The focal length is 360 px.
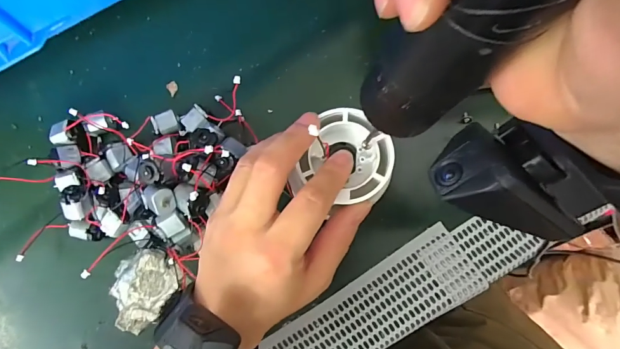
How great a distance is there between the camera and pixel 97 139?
28.4cm

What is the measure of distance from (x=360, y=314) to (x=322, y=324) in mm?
30

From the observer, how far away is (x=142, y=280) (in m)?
0.27

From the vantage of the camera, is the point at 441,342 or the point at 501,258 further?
the point at 441,342

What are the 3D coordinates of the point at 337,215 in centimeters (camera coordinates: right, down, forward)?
(1.5, 2.3, 20.5)

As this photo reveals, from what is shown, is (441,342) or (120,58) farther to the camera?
(441,342)

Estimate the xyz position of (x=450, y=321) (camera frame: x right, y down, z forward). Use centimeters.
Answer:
(15.3, 16.3, 41.1)

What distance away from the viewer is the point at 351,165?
0.20 metres

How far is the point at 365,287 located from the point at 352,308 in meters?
0.02

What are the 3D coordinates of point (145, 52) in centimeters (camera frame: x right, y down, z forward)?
(-14.4, -10.7, 30.4)

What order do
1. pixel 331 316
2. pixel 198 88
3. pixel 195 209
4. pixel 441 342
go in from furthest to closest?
pixel 441 342
pixel 198 88
pixel 331 316
pixel 195 209

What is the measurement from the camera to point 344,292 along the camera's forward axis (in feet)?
0.90

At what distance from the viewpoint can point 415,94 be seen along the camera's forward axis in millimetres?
125

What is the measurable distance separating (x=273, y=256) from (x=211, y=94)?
173mm

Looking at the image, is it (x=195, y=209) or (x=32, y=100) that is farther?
(x=32, y=100)

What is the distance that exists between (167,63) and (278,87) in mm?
99

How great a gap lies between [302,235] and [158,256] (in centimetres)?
15.9

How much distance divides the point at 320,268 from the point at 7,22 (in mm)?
294

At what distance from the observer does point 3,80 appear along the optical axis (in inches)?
11.36

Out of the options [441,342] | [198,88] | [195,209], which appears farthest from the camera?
[441,342]

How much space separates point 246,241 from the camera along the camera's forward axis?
177 millimetres

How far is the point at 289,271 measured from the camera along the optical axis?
0.17 metres

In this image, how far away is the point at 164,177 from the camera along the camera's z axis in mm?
235
